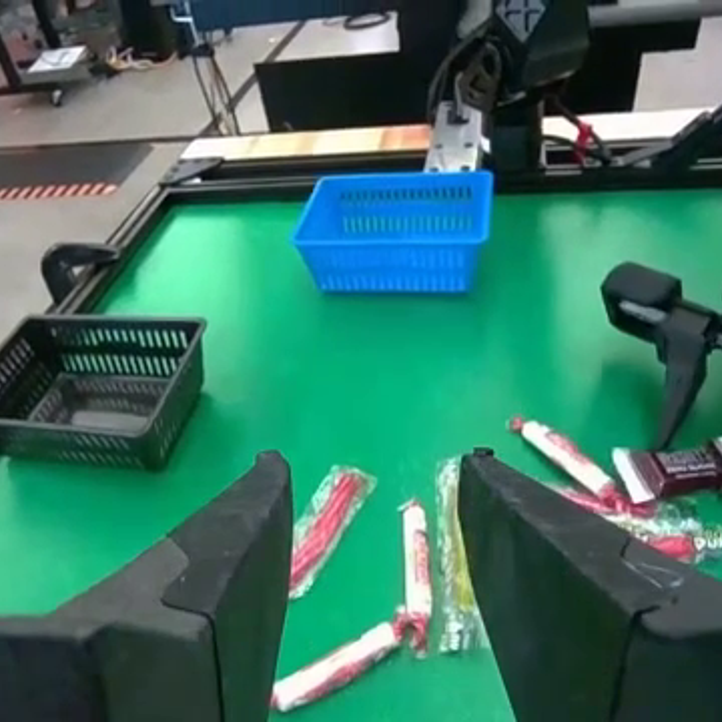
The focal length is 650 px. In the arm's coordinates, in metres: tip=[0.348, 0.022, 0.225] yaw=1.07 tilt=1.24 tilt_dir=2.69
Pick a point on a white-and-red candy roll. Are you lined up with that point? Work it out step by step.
White-and-red candy roll: at (418, 588)
Going straight down, the gripper lands: below the picture
Offset right in the picture ≈ 0.009 m
Offset up in the picture ≈ 0.112 m
Picture right, in the arm's axes = (cos(yaw), sin(yaw)) = (cos(1.07), sin(1.07)) = (0.480, 0.877)
Picture up, in the arm's axes = (-sin(yaw), cos(yaw)) = (-0.877, 0.480)
Move = offset right * picture right + offset up * picture up = 0.009 * (0.480, 0.877) + 0.112 * (-0.877, 0.480) = (-0.094, 0.062) m
Target = tip + move = (0.348, 0.022) + (-0.094, 0.062) = (0.254, 0.084) m
Distance to move = sqrt((-0.094)^2 + 0.062^2) = 0.113 m
Lined up (within 0.02 m)? 0.113 >= 0.02, so no
